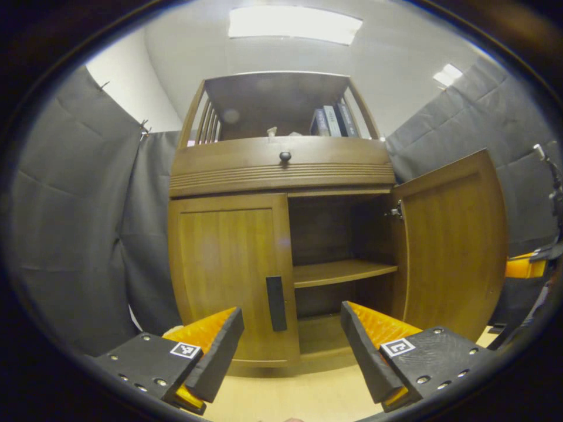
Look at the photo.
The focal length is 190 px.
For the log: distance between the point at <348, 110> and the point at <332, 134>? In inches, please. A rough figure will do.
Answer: roughly 4 in
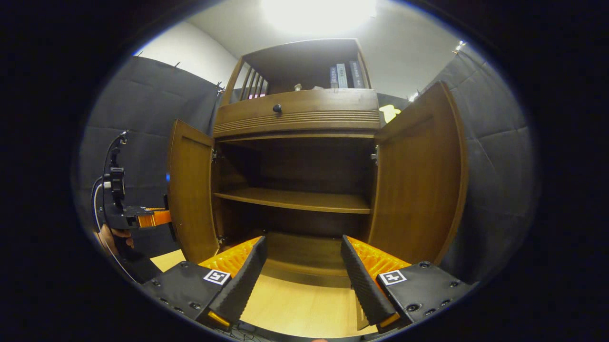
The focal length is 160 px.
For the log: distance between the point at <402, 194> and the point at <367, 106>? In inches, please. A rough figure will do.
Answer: roughly 11 in
